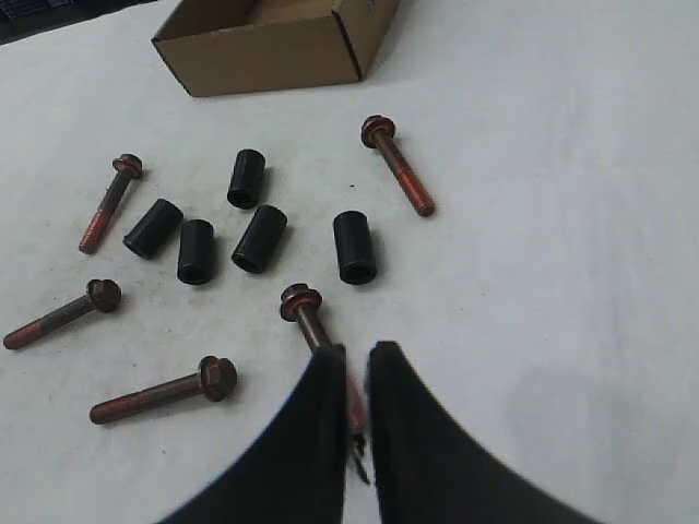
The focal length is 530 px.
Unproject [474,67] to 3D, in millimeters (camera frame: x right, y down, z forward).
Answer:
(71, -103, 322)

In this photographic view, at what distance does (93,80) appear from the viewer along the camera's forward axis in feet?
1.566

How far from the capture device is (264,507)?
0.069 meters

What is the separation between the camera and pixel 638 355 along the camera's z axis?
19.4 cm

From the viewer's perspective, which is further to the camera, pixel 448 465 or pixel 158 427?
pixel 158 427

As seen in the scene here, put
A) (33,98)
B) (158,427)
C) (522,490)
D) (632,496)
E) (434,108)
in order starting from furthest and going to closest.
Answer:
(33,98)
(434,108)
(158,427)
(632,496)
(522,490)

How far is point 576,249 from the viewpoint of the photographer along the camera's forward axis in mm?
226

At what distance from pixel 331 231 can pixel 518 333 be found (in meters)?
0.109

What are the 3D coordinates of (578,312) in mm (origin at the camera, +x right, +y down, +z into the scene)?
(87, 29, 210)

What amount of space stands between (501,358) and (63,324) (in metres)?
0.228

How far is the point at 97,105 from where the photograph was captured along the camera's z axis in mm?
445

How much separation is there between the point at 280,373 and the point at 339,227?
7.2 centimetres

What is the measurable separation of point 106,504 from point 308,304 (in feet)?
0.378

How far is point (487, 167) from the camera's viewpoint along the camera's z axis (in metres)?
0.269

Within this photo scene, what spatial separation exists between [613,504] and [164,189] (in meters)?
0.292

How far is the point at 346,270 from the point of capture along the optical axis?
242 mm

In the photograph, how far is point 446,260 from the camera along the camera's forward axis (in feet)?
0.797

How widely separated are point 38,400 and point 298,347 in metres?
0.137

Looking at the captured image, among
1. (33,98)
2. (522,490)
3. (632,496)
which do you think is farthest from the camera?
(33,98)

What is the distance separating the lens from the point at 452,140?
290mm

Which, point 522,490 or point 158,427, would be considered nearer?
point 522,490

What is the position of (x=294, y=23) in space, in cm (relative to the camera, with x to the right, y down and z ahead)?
(-3.7, -13.1, 32.7)
